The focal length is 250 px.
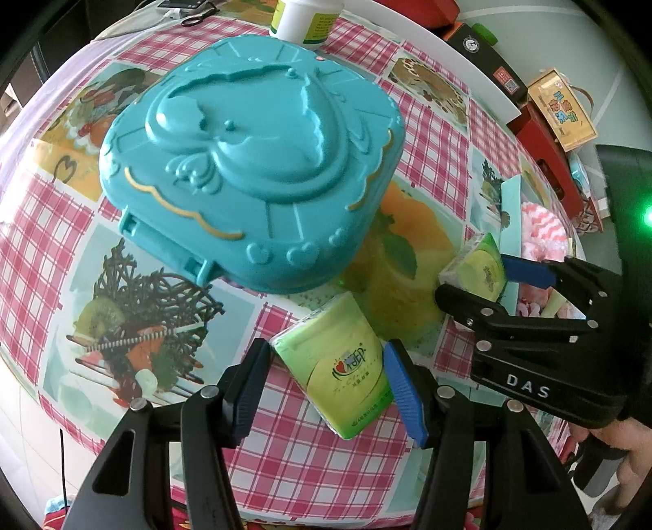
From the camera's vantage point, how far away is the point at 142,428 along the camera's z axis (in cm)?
5.2

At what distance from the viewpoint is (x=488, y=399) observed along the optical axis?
173 mm

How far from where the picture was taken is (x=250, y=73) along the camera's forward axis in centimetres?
4.9

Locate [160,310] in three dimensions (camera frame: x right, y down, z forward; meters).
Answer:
(-0.086, 0.015, 0.110)

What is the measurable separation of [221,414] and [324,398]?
0.050 m

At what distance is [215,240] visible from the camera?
4.7 centimetres

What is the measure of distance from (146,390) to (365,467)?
0.138m

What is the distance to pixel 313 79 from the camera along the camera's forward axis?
55mm

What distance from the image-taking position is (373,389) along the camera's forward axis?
11.3 cm

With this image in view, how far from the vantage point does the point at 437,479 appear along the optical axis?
41 mm

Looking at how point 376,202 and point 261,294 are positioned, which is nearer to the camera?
point 376,202

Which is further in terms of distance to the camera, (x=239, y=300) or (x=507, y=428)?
(x=239, y=300)

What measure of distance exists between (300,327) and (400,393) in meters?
0.052

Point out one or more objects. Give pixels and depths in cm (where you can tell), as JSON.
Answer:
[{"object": "white bottle", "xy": [305, 18]}, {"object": "tissue pack", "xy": [340, 365], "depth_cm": 11.1}]

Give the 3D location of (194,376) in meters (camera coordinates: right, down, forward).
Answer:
(-0.067, 0.049, 0.109)

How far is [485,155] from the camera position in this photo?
227 mm

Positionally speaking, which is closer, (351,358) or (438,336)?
(351,358)

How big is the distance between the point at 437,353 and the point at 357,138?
0.154m
